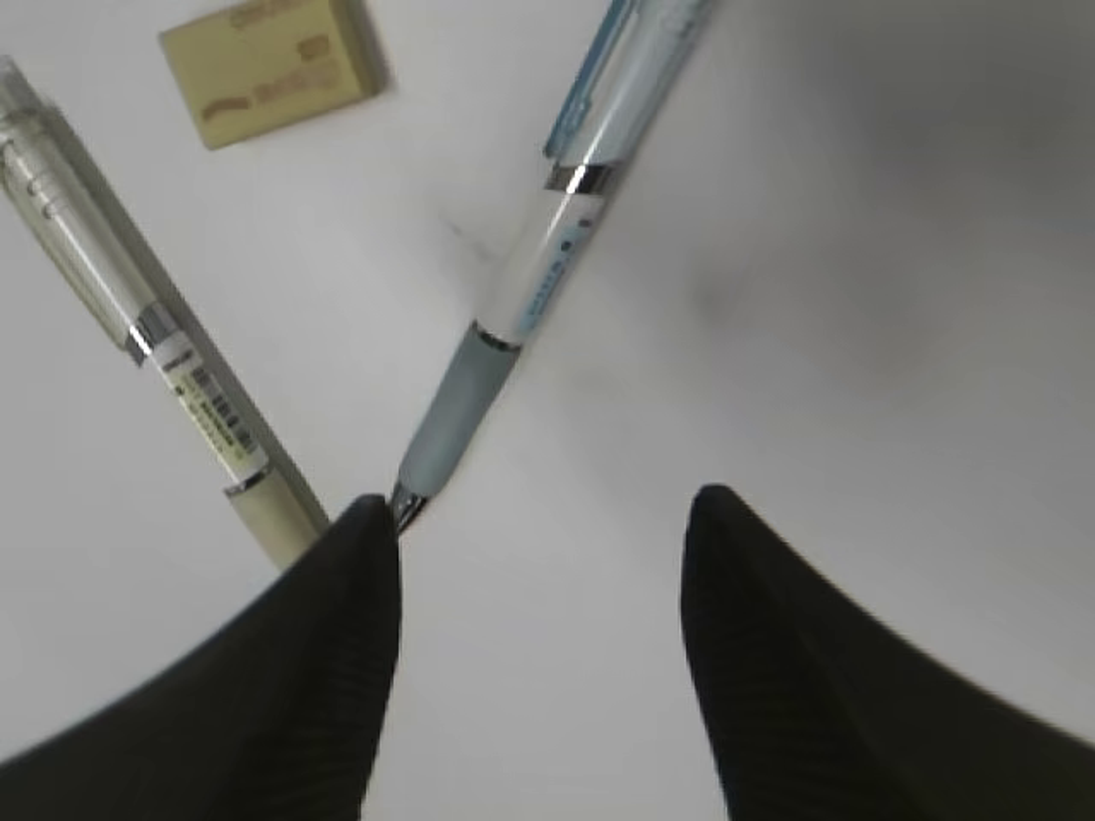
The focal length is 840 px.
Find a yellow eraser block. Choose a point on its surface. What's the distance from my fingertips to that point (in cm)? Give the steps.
Where the fingertips would meet: pixel (542, 553), depth: about 12.1 cm
Yellow eraser block: pixel (260, 67), depth: about 14.3 cm
Forward = object depth - fingertip depth = 14.3 - 12.1 = 2.2 cm
Right of the fingertips: about -4.8 cm
Down from the fingertips: about -7.8 cm
Total distance = sqrt(forward^2 + right^2 + down^2) = sqrt(2.2^2 + (-4.8)^2 + (-7.8)^2) = 9.4 cm
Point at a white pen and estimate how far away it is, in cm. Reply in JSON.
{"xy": [644, 41], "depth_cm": 14.2}
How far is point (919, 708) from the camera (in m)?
0.069
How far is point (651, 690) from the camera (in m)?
0.199
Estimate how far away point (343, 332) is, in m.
0.171
